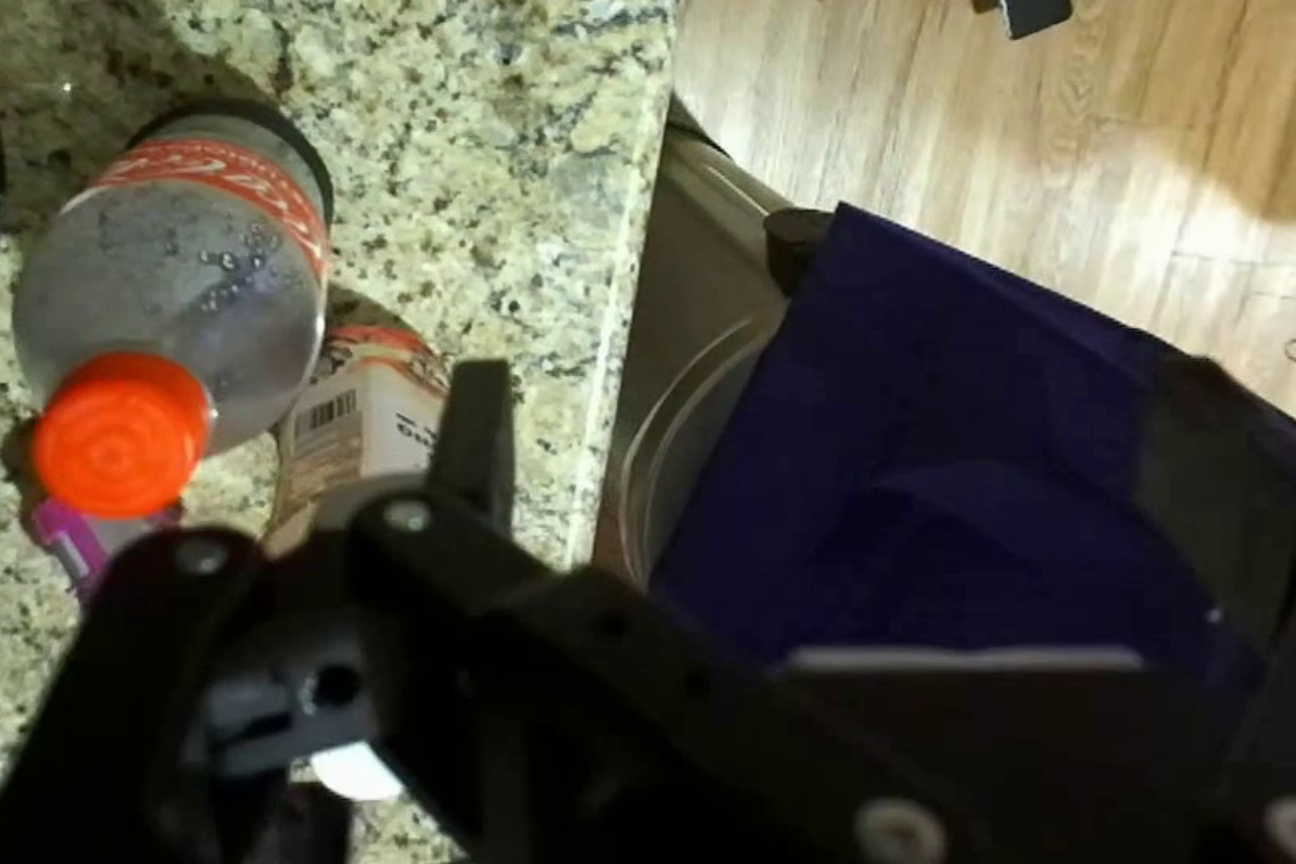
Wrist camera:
the lid located at (123, 428) grip opening (cm): 2.9
the lid located at (123, 428) depth (cm): 22.4
